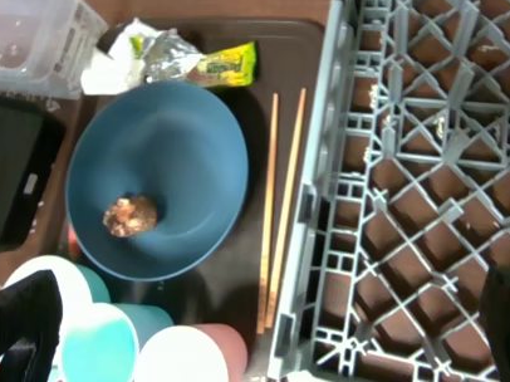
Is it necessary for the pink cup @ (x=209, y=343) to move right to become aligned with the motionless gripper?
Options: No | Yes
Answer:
Yes
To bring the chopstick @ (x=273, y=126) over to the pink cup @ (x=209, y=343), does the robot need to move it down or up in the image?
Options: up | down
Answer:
down
